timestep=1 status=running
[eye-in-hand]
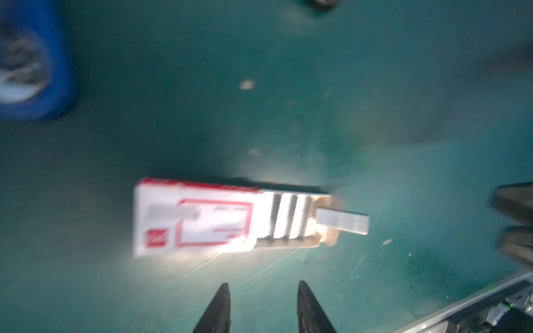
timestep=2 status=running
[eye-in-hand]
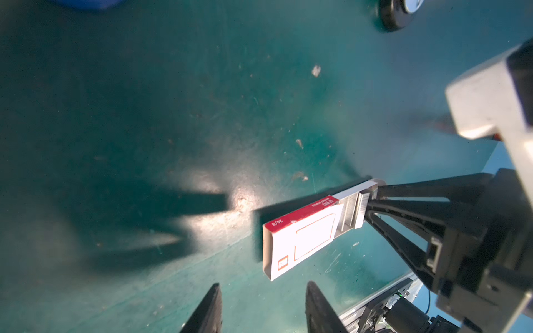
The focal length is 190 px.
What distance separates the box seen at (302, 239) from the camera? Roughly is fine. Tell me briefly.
Depth: 0.13 m.
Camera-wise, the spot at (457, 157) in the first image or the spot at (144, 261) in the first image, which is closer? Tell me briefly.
The spot at (144, 261) in the first image, I think.
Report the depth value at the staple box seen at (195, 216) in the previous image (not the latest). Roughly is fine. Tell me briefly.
I'd say 0.11 m.
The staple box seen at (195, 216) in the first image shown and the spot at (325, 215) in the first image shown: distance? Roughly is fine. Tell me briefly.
Looks like 0.09 m.
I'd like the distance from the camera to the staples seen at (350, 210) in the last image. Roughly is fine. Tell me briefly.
The camera is 0.17 m from the staples seen at (350, 210) in the last image.
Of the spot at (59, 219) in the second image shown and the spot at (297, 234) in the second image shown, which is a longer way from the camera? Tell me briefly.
The spot at (297, 234) in the second image shown, by depth.
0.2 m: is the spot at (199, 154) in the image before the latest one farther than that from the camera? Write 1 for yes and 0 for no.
0
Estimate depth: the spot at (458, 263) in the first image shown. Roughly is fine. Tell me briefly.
I'd estimate 0.24 m.
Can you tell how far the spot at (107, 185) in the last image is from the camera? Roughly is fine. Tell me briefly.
Somewhere near 0.07 m.
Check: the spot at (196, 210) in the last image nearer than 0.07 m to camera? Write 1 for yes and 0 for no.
0
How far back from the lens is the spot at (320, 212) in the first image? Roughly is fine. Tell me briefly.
0.15 m, roughly.
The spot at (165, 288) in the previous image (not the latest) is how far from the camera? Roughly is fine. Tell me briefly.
I'd say 0.13 m.
